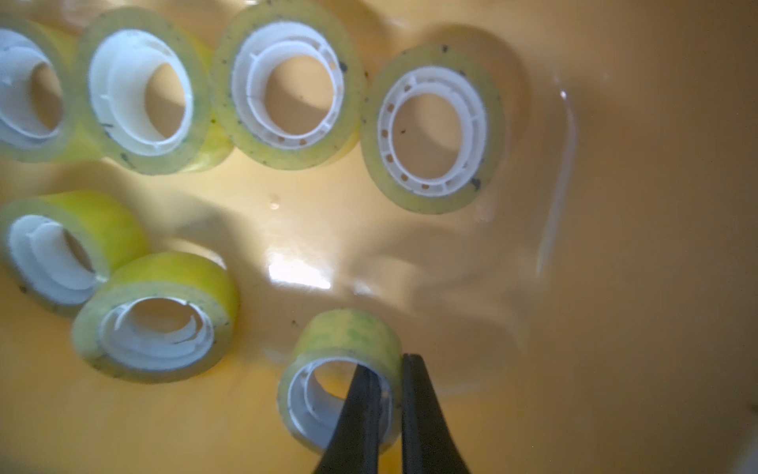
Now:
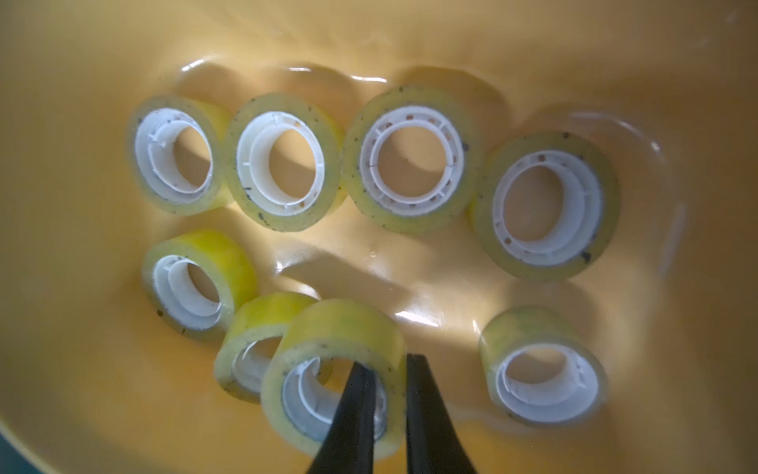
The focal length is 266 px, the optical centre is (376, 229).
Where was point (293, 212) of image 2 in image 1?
[163, 151]
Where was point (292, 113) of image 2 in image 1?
[150, 32]
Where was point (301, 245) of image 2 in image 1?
[196, 200]
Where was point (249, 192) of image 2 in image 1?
[109, 129]
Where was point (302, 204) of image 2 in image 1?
[173, 142]
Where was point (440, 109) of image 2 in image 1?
[313, 25]
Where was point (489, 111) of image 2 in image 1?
[376, 37]
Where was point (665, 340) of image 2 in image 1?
[565, 271]
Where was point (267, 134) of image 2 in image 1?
[129, 62]
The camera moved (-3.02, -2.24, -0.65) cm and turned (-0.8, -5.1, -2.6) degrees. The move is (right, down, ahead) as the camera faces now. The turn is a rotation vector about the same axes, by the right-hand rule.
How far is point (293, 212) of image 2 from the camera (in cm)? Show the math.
In image 1: (163, 151)
Lens distortion: small
Corrected for the turn = (163, 151) rotated by (0.8, 5.1, 2.6) degrees = (202, 143)
Parallax in x = 202 - 293 = -91 px
Pixels from centre = 202 - 376 = -174 px
Depth = (focal length * move right - pixels from centre * move ahead) / parallax = (266 * (-3.02) - (-174) * (-0.65)) / (-91) = (-803.32 - 113.1) / (-91) = -916.42 / (-91) = 10.1 cm
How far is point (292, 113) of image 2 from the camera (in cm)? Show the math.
In image 1: (150, 32)
Lens distortion: small, but non-square pixels can throw off triangulation
Depth: about 9.3 cm
